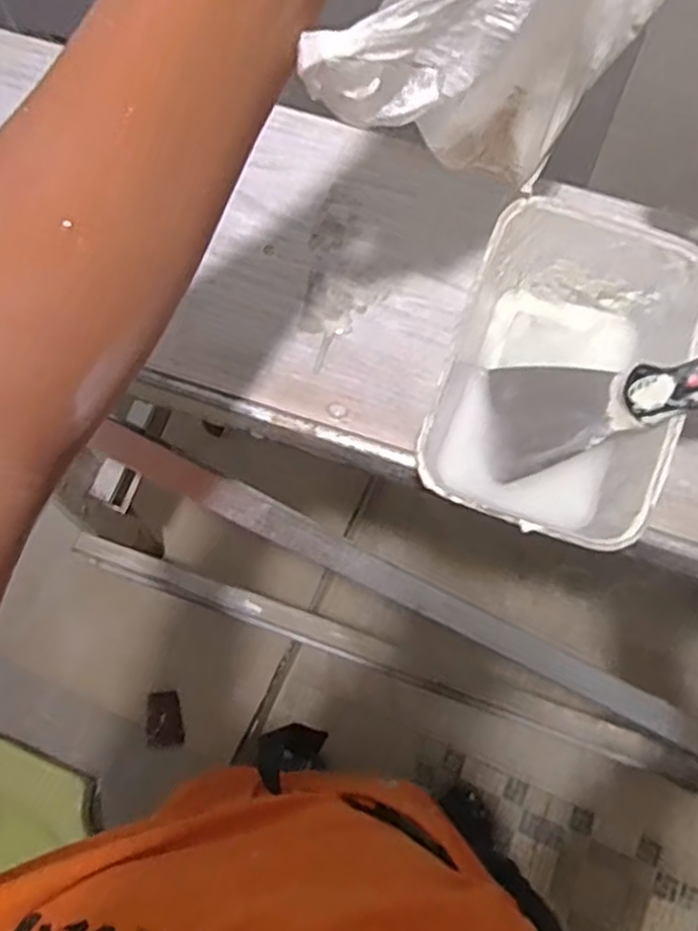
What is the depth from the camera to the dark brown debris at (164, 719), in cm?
143.9
